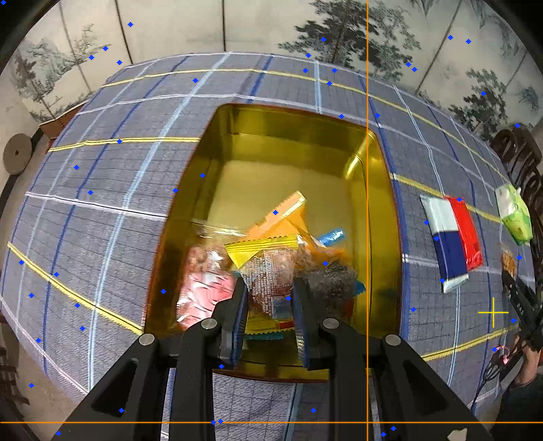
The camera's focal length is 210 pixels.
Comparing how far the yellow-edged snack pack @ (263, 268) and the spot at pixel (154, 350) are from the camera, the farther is the yellow-edged snack pack @ (263, 268).
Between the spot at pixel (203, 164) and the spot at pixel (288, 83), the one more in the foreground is the spot at pixel (203, 164).
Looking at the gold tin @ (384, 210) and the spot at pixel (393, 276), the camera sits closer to the spot at pixel (393, 276).
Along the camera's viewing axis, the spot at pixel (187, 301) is 11.9 cm out.
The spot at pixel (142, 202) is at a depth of 19.3 cm.
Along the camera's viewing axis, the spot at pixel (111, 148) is 22.3 cm out.
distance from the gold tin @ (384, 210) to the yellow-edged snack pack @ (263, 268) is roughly 12.7 cm
